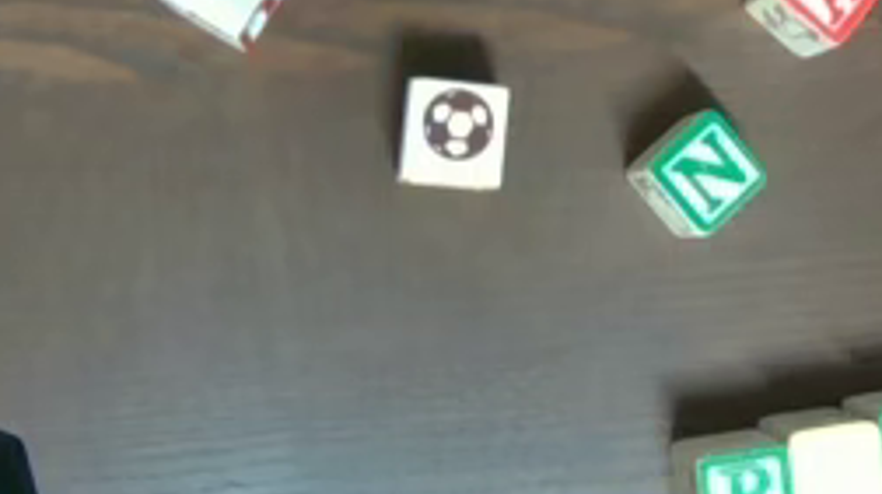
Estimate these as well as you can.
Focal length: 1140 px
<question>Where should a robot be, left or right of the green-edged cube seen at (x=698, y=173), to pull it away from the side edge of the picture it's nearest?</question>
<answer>Left</answer>
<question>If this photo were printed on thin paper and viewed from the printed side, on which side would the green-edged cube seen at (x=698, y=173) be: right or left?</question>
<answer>Right</answer>
